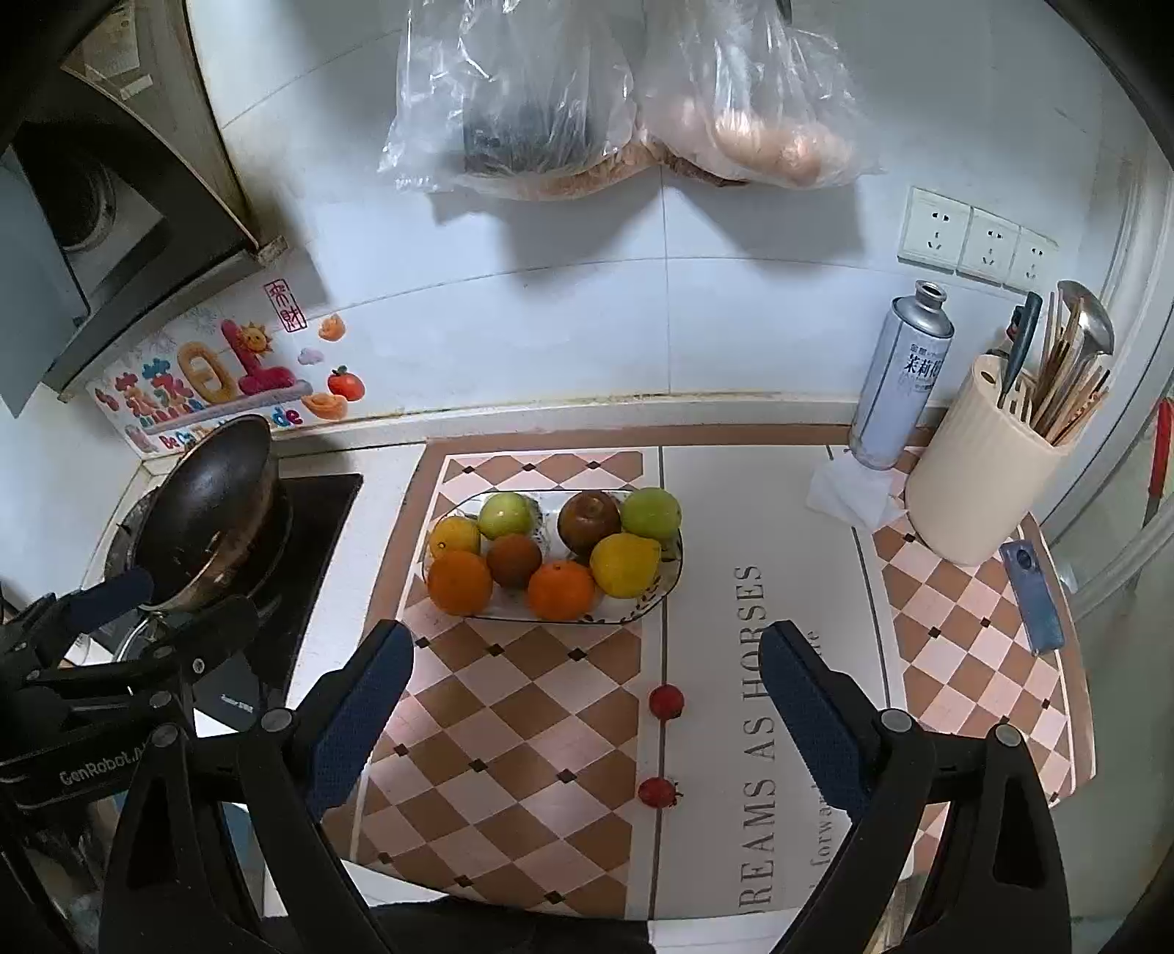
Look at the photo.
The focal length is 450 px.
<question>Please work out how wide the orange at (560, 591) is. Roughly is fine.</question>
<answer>6 centimeters.</answer>
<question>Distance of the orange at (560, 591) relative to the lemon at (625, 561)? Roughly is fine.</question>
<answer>6 centimeters.</answer>
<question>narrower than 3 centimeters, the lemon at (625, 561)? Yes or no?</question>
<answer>No.</answer>
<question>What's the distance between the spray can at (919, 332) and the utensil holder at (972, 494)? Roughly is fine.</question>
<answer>17 centimeters.</answer>
